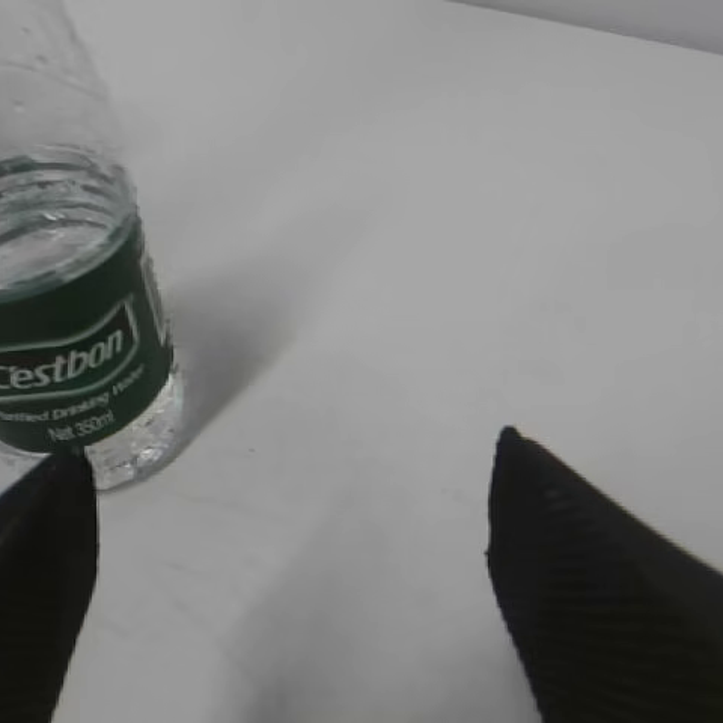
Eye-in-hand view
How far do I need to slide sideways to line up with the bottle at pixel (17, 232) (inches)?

Left by 2.5 inches

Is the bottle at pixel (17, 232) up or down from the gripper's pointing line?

Up

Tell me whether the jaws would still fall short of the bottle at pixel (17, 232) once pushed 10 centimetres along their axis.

No

